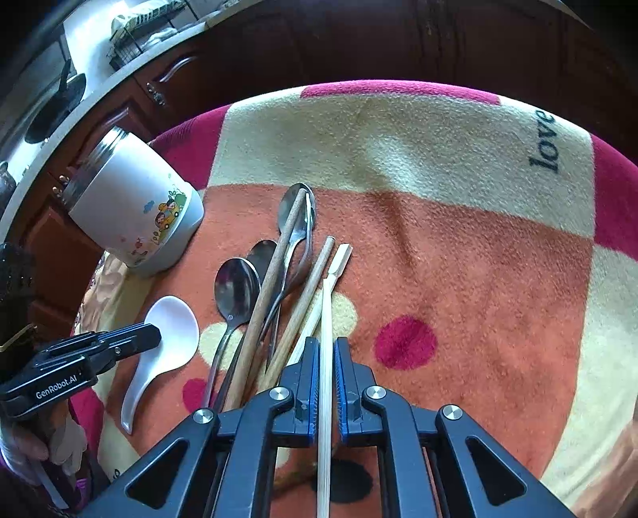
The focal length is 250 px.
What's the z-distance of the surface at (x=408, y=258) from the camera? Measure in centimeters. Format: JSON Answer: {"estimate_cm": 13.1}
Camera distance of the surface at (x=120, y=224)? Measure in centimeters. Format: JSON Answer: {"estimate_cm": 14.2}
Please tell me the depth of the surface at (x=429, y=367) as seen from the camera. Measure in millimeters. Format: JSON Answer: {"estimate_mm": 108}
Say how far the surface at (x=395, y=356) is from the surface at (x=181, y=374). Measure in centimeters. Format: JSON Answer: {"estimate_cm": 14.4}
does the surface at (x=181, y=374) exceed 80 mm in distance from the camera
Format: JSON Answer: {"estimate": true}
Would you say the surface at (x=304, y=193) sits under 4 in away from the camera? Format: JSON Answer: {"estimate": false}
